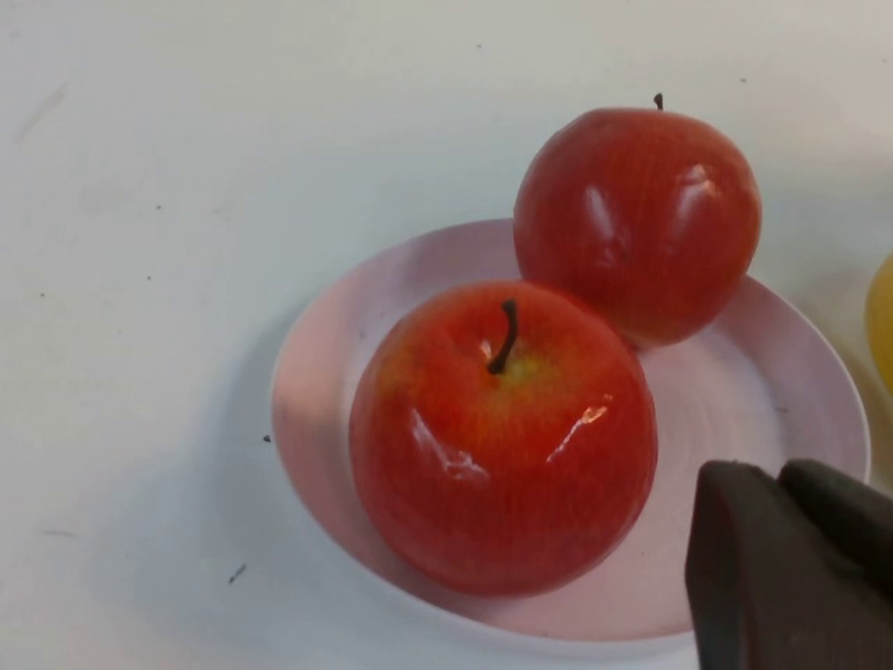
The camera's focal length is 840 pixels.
In the picture, would the pink plate near (758, 391) be moved right or left to get to the apple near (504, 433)?
left
To get to the pink plate near (758, 391), which way along the depth axis does the apple move, closer to the camera or farther from it?
farther
width of the apple less than 5.6 centimeters? Write 1 for yes and 0 for no.
0
